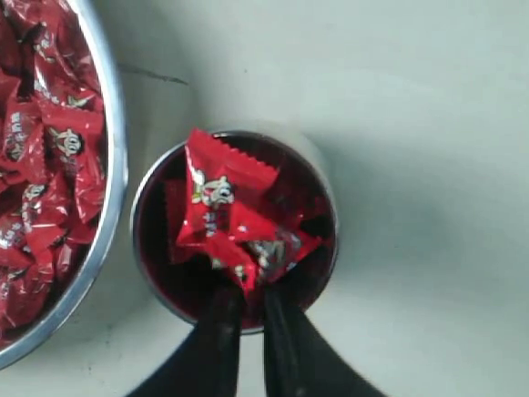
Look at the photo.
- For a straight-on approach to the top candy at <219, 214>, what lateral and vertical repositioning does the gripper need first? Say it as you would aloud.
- Nine millimetres to the left and twenty-three millimetres up.
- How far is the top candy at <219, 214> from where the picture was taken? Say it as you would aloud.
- One hundred twenty-eight millimetres.
